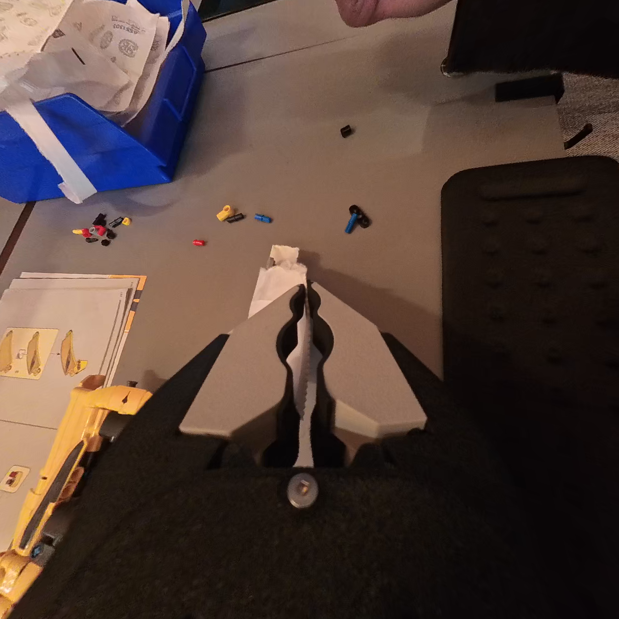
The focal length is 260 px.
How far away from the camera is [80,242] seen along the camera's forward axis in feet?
0.986

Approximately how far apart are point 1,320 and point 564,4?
1.757ft

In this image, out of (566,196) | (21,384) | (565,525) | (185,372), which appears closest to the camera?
(185,372)

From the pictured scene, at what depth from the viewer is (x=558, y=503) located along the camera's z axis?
12.0cm

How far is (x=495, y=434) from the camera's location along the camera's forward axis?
13.6cm

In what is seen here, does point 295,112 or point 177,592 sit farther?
point 295,112

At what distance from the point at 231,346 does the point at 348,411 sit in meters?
0.045

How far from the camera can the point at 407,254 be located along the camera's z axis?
0.642 feet

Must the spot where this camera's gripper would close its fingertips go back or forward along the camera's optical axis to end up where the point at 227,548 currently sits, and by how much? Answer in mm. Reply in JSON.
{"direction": "back", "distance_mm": 110}

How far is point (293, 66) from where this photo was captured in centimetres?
29.7

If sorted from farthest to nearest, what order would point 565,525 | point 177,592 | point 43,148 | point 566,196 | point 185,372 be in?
point 43,148 > point 566,196 > point 565,525 > point 185,372 > point 177,592

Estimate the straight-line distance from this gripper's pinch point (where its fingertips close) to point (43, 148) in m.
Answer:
0.242

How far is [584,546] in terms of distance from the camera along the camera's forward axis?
11.4cm

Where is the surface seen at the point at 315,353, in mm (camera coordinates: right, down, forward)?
(5, 32, 190)

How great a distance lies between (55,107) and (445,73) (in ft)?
1.073

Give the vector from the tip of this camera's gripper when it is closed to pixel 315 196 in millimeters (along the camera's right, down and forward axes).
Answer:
(5, -87, 81)

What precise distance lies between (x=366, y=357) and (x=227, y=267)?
0.185 m

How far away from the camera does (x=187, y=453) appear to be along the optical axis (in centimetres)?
5.9

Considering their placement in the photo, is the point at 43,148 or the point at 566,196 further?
the point at 43,148

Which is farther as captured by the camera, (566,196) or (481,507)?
(566,196)

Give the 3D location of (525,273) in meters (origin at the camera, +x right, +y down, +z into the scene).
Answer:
(0.128, -0.021, 0.154)

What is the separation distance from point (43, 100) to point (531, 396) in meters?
0.388

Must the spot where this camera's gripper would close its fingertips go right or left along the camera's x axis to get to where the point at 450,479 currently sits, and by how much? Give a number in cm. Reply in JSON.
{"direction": "right", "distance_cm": 3.0}

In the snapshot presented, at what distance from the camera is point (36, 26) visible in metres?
0.182

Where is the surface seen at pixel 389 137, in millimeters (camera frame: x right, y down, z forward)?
(72, -154, 233)

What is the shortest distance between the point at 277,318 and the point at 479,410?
0.123 metres

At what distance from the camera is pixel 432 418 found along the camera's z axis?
0.219 ft
